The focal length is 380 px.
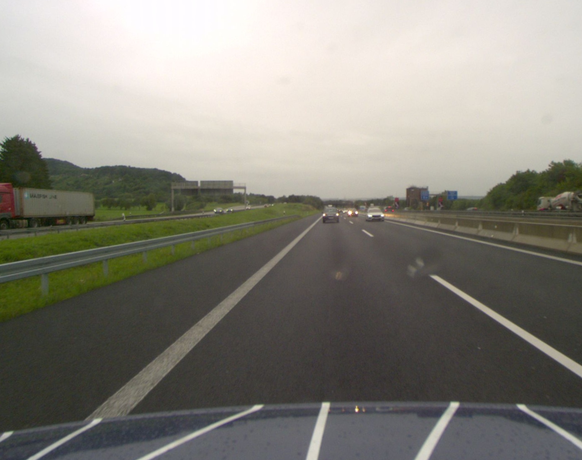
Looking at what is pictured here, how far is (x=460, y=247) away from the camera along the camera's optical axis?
13885 millimetres

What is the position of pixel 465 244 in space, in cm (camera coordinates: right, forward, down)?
(728, 1509, 58)

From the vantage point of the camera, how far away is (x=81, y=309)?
737 cm

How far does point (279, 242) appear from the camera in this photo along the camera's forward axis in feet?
62.6

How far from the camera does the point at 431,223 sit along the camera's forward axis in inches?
1050

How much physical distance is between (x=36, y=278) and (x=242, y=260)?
20.3 ft

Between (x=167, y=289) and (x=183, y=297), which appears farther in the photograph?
(x=167, y=289)

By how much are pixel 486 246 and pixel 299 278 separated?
343 inches

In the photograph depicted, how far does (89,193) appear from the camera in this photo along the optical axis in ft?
149

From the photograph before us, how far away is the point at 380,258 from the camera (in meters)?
11.9

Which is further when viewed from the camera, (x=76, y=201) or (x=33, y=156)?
(x=33, y=156)

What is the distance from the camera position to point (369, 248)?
14.8 meters

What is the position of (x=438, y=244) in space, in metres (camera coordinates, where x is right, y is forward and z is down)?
(6.19, 15.27, 0.58)

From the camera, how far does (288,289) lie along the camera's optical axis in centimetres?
799

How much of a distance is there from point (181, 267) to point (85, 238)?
6.02 meters

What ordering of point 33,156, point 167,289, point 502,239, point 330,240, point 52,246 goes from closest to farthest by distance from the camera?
point 167,289 < point 52,246 < point 502,239 < point 330,240 < point 33,156

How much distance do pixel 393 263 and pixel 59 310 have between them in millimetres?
7980

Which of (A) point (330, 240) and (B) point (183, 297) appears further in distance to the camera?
(A) point (330, 240)

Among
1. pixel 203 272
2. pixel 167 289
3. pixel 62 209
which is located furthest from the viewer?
pixel 62 209

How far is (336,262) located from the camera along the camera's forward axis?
1154cm

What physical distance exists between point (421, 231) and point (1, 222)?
1260 inches

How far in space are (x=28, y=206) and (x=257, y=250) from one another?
29028 millimetres

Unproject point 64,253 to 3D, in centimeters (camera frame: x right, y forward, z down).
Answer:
(-717, 1312, 74)
